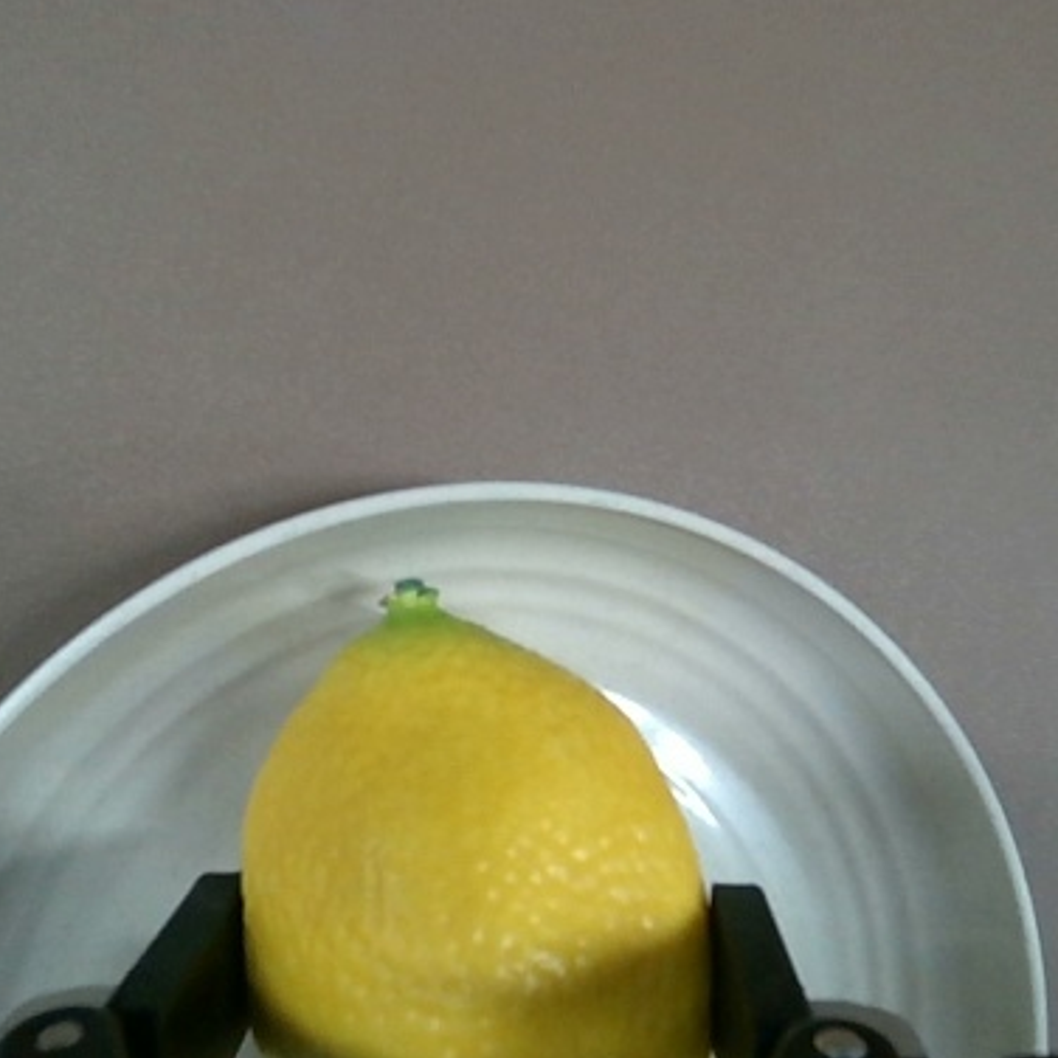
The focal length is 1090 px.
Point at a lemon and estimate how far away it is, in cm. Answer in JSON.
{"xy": [476, 904], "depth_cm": 12.4}
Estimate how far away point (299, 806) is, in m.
0.136
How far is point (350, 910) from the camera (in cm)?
12.7
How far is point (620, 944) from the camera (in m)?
0.128
